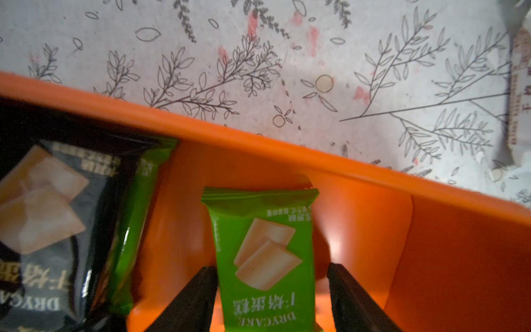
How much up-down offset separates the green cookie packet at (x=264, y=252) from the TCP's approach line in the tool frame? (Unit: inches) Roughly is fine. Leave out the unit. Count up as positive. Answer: 1
